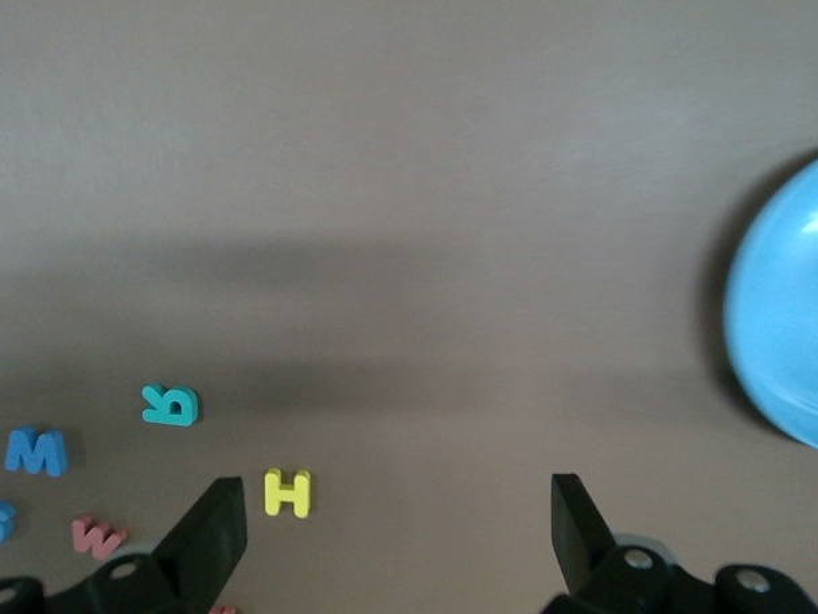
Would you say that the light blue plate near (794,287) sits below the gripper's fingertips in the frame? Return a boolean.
False

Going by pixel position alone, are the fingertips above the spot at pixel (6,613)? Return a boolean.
True

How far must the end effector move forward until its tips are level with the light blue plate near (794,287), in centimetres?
15.8

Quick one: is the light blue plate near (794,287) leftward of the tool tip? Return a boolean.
False

